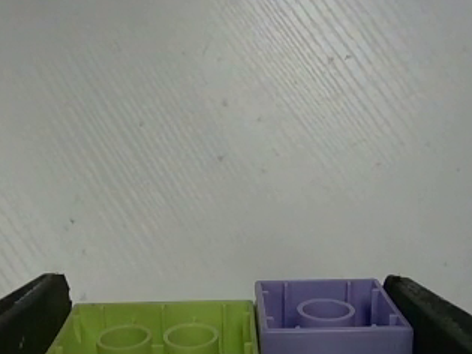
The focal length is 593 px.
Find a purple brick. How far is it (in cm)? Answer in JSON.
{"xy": [333, 344], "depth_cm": 12.1}
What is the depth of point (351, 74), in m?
0.268
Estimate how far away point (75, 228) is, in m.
0.267
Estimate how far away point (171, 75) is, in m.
0.271
